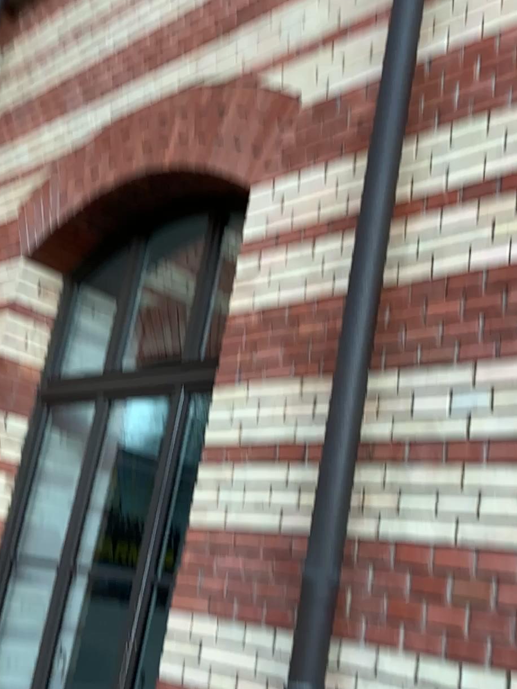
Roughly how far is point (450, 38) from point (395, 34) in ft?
0.58

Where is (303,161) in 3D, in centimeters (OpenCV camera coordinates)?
(17, -67, 331)

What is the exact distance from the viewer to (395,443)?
250 cm

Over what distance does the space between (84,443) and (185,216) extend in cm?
120

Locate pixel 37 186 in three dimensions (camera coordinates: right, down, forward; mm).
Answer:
(-1183, -844, 4946)

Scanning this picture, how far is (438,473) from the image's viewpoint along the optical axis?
7.75 ft

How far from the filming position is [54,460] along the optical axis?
4691 millimetres

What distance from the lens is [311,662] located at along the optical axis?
2.25 m

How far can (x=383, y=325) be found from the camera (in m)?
2.67

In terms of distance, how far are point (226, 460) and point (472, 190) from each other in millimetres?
1189

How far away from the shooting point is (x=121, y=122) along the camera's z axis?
14.8 ft

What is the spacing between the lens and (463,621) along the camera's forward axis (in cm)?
215

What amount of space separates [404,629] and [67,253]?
2974 mm

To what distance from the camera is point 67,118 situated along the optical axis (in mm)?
5149

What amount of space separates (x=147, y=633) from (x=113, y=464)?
3.44 feet

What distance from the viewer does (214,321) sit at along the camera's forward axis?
3816 millimetres

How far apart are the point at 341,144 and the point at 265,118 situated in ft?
1.76

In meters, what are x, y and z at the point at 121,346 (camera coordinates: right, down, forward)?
(-0.66, 0.01, 4.36)
